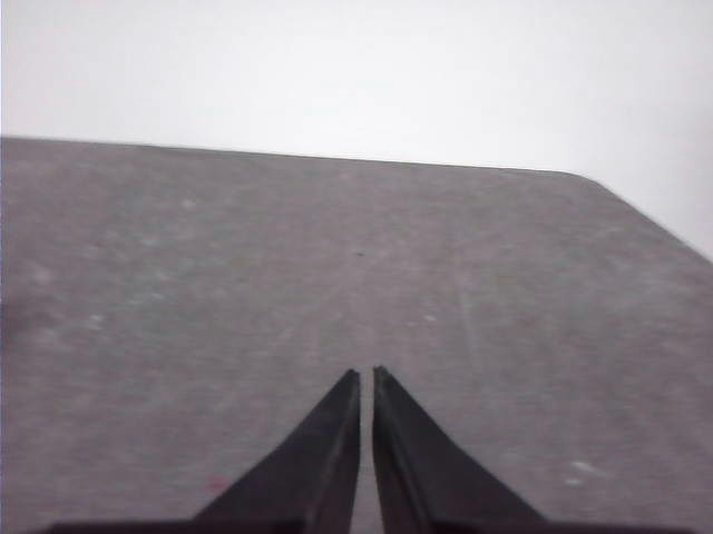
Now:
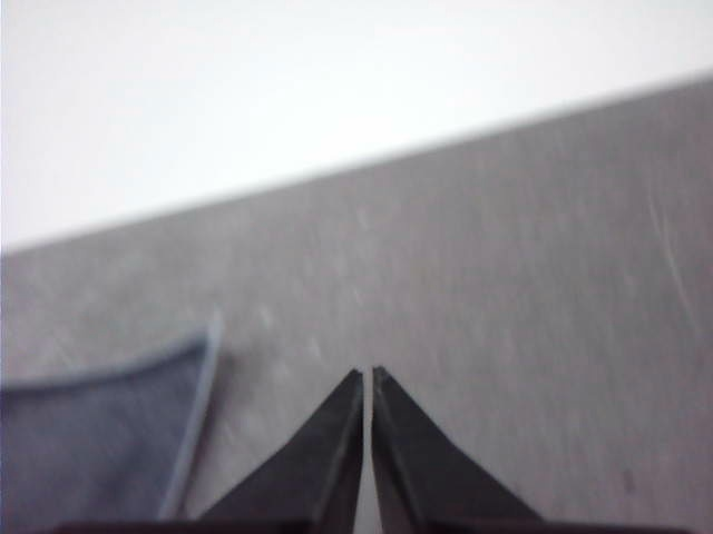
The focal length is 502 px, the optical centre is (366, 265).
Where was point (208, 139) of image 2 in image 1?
[19, 65]
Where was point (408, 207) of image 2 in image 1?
[240, 201]
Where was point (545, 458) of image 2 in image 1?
hidden
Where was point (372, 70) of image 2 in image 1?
[233, 55]
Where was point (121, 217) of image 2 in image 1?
out of view
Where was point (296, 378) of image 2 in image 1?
[65, 352]
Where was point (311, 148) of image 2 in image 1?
[145, 113]
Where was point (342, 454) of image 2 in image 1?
on the gripper
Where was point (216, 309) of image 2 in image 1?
out of view
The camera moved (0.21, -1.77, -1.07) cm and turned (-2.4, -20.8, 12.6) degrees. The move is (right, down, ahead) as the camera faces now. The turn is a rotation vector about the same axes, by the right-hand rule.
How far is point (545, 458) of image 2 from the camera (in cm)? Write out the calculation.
Match in image 1: hidden, so can't triangulate
Estimated depth ≈ 26.4 cm
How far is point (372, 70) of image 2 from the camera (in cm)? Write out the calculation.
Match in image 1: (233, 55)
Lens distortion: small
Corrected for the turn = (233, 55) rotated by (2.4, 20.8, -12.6) degrees = (373, 53)
Parallax in y = 53 − 70 = -17 px
Pixels from centre = 53 − 265 = -212 px
Depth = (focal length × move down − pixels from centre × move ahead) ÷ parallax = (502 × (-1.77) − (-212) × (-1.07)) ÷ (-17) = (-888.54 − 226.84) ÷ (-17) = -1115.38 ÷ (-17) = 65.6 cm
